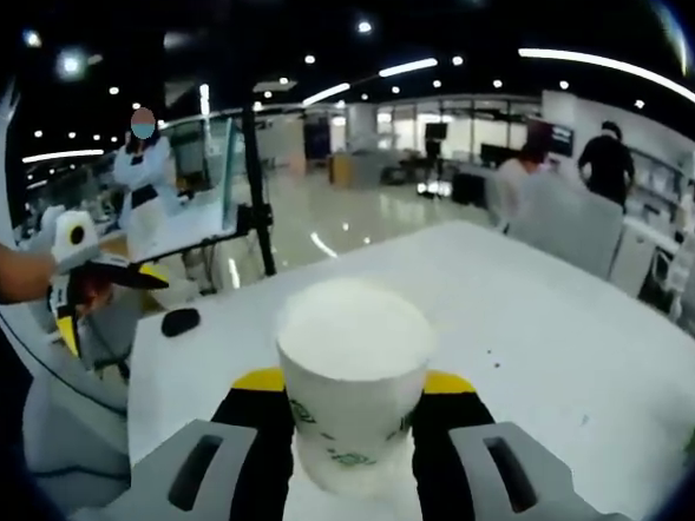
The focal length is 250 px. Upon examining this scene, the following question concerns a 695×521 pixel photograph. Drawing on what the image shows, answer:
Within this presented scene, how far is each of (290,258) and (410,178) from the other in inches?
156.09

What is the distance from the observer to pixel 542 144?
1.80 meters

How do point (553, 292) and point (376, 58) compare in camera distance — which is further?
point (376, 58)

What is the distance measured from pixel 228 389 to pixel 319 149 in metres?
6.40

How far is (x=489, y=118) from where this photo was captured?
4.30 meters

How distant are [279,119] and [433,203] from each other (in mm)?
4328

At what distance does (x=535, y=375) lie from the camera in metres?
0.30

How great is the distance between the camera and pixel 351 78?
14.784 feet

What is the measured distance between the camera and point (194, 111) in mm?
4467

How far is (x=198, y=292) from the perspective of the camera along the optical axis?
5.523 ft

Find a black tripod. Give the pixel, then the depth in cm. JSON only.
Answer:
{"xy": [256, 196], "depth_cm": 64.4}

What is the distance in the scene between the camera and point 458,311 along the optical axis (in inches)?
18.54

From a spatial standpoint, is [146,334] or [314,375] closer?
[314,375]

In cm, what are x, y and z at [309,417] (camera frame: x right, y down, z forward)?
(-1.3, 5.3, 7.2)

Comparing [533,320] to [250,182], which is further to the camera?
[250,182]

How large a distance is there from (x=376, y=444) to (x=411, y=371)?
0.04 meters

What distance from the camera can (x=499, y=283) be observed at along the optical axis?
0.55 m

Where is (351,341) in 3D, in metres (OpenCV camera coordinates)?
(0.001, 0.023, 0.069)
